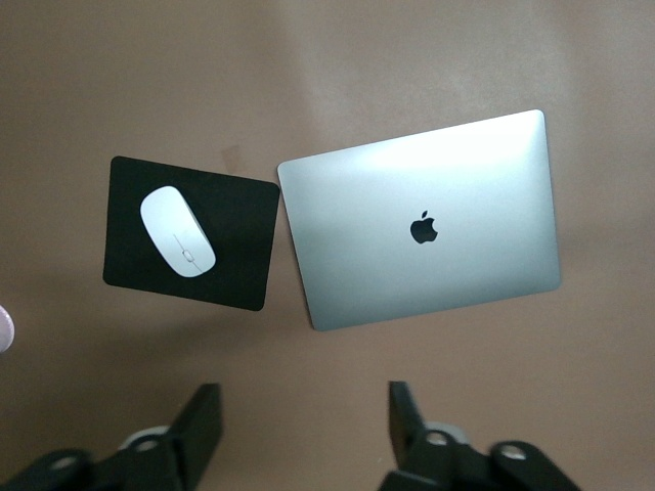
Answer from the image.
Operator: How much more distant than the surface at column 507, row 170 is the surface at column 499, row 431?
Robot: 7 centimetres.
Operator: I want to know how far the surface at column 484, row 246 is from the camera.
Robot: 47 centimetres.
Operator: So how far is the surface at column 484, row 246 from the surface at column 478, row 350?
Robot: 13 centimetres.
